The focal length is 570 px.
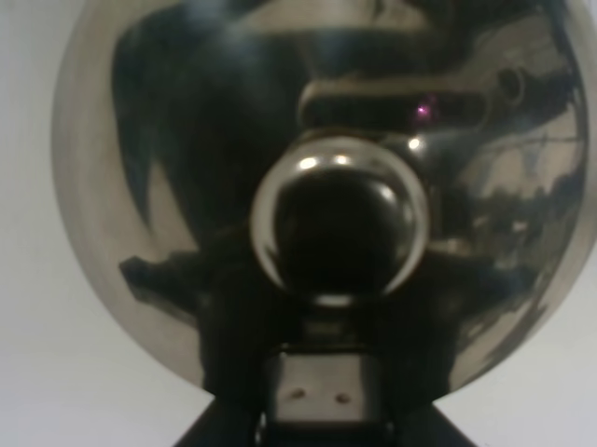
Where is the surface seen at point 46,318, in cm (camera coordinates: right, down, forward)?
(-12.3, 4.8, 28.1)

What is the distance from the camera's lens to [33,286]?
27.6 centimetres

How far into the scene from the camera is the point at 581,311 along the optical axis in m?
0.210

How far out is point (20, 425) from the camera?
0.907ft

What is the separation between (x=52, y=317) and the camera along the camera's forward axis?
0.927 feet

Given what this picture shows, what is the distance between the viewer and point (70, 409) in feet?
0.941

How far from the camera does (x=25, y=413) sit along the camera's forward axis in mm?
277

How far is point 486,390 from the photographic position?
261 mm

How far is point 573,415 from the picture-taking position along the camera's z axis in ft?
0.790

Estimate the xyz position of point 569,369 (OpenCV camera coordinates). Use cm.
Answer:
(10.9, 5.9, 22.9)

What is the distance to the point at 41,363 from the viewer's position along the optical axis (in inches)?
11.01
